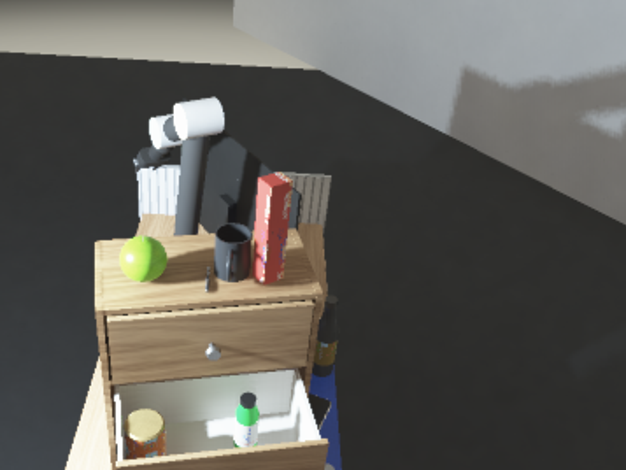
### What's the camera's distance to the surface at 14,442? Tell me briefly.
Maybe 8.2 feet.

### Of the surface at 514,451 and the mug at 232,256, which is a longer way from the camera? Answer in a sentence.
The surface at 514,451, it's more distant.

### I want to know how far the can at 144,435 is from the surface at 228,314. Tell me briefly.
Estimated: 0.9 feet.

### Which one's further back, the surface at 95,413 or the can at 144,435? Answer in a sentence.
The surface at 95,413 is further away.

### Estimate the camera's range to the surface at 311,293. Tell me briefly.
About 4.1 feet from the camera.

### For this image, determine the depth of the surface at 260,332. Answer in a sentence.
It's roughly 4.1 feet from the lens.

### What is the distance between the camera and the surface at 228,314? Answer in a sentence.
It's 4.0 feet away.

### So how far is the mug at 232,256 from the surface at 95,413? Tell me briefly.
~2.2 feet

